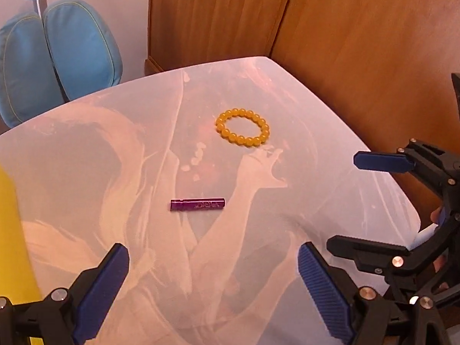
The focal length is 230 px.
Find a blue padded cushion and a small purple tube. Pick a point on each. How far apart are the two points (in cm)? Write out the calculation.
Blue padded cushion: at (56, 51), depth ~ 50.9 cm
Small purple tube: at (198, 205), depth ~ 25.3 cm
Difference across the image ~ 62.0 cm
Depth difference = 50.9 - 25.3 = 25.6 cm
Straight-line distance = sqrt(difference across the image**2 + depth difference**2) = sqrt(62.0**2 + 25.6**2) = 67.1 cm
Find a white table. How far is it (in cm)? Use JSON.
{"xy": [123, 178], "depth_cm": 26.2}
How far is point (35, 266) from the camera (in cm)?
18.6
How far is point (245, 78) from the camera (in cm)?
41.2
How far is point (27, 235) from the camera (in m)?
0.201
